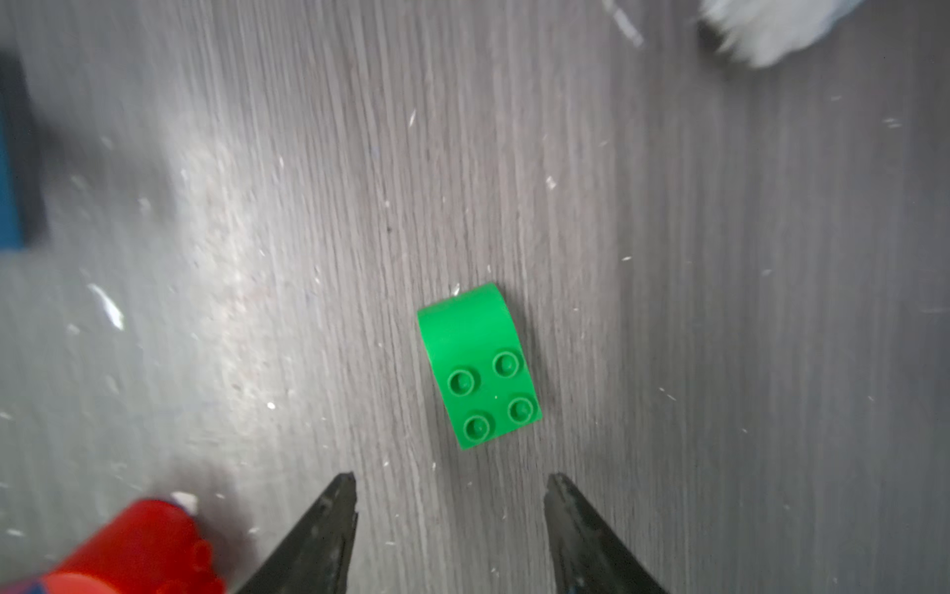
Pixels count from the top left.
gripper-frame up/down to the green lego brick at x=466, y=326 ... up: 1 inch
